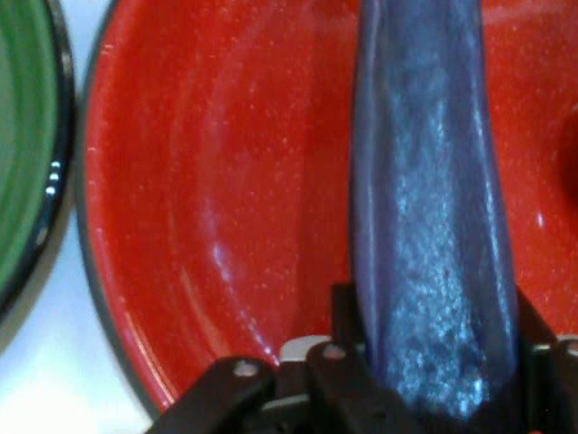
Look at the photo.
* **pixel (x=465, y=102) observed depth:** 0.17 m
* **camera-to-pixel (x=276, y=265) distance:** 0.24 m
* **can see the eggplant:** YES
